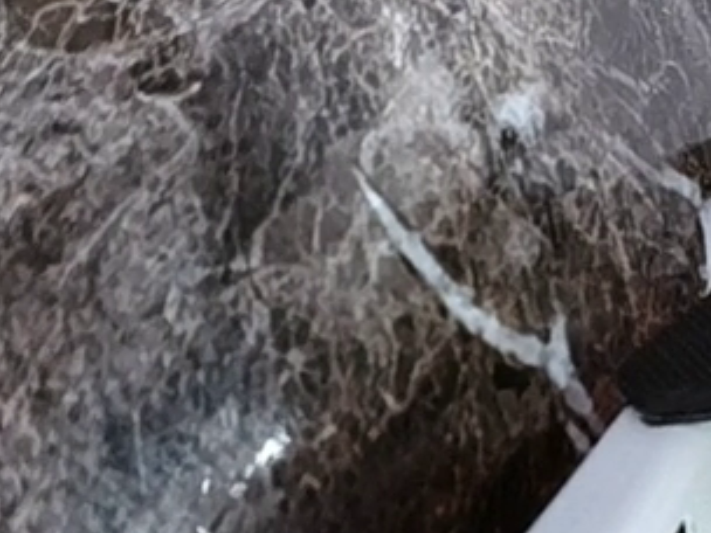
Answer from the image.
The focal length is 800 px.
What's the 3D distance the surface at column 354, row 22 to the surface at column 253, row 17? Answer in centimetres. -> Around 1.7 cm.
camera to the surface at column 214, row 40 distance pls
Answer in centimetres. -> Around 10.2 cm.
Tell me the distance between the surface at column 258, row 428 and the surface at column 162, row 223. Answer in centimetres. -> Around 2.8 cm.
Say the depth of the surface at column 162, row 223. Answer in centimetres. -> Around 9.5 cm.
what is distance of the surface at column 354, row 22 to the camera
Answer in centimetres. -> Around 11.6 cm.
Give me the range from the camera to the surface at column 286, row 323. Answer in centimetres. -> Around 10.3 cm.
what is distance of the surface at column 258, row 428 to the camera
Answer in centimetres. -> Around 9.8 cm.
